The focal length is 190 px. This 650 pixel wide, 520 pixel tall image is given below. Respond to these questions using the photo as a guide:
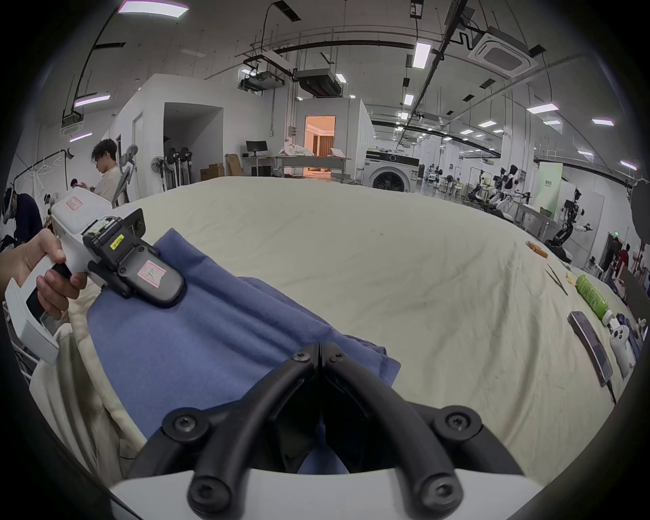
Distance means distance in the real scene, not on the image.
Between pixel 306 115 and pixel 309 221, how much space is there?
7.559m

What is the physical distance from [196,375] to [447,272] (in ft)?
1.032

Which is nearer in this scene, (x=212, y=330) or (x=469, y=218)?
(x=212, y=330)

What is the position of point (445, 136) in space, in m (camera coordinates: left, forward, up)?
(-5.001, 5.891, 5.152)

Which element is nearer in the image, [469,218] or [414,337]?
[414,337]

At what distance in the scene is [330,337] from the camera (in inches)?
4.35

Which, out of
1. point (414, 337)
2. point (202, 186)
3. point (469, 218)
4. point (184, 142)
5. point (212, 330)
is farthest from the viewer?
point (184, 142)

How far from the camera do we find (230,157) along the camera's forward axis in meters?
4.660

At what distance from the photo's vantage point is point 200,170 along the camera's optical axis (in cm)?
467.5

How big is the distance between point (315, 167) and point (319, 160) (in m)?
0.146

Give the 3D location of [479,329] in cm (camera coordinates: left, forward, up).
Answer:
(-16.5, 15.4, -7.4)

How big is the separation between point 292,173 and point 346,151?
2.137 metres

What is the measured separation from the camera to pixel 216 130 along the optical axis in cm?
413.0

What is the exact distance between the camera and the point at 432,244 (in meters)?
0.337

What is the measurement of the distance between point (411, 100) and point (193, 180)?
8.137 m

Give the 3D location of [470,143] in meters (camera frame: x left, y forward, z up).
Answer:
(-6.005, 5.452, 4.815)

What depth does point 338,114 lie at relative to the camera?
18.059 feet

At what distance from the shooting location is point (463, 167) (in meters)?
5.850

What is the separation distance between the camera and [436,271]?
9.91 inches

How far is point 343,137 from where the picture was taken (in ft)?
19.302

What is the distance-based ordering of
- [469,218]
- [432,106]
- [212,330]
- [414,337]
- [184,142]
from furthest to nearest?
1. [432,106]
2. [184,142]
3. [469,218]
4. [414,337]
5. [212,330]

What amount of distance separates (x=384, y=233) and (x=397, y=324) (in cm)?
23.4
